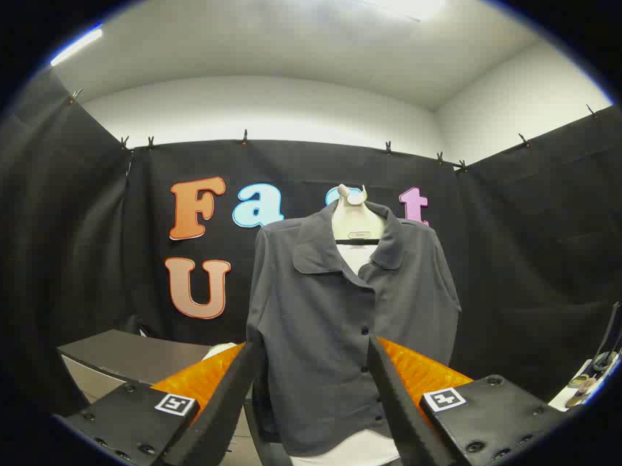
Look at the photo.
### Checking: how far is pixel 343,412 from my camera right now?
[a] 0.325 m
[b] 0.055 m
[c] 0.099 m
[d] 0.180 m
[a] 0.325 m

### So which is further, pixel 368,273 or pixel 458,343?
[a] pixel 458,343
[b] pixel 368,273
[a] pixel 458,343

### What distance is pixel 410,308 from the camera at?
[a] 0.191 m
[b] 0.412 m
[b] 0.412 m

### Is pixel 244,288 more remote from the camera than pixel 401,227?
[a] No
[b] Yes
[b] Yes

### What's the camera depth reading for pixel 260,275?
[a] 0.822 m
[b] 0.421 m
[b] 0.421 m

### Between pixel 343,412 and pixel 401,227, what's the distance?
[a] 0.463 m
[b] 0.215 m
[a] 0.463 m

### For the log: distance between pixel 458,343 and pixel 244,288?
[a] 2.403 m
[b] 0.705 m
[c] 1.302 m
[c] 1.302 m

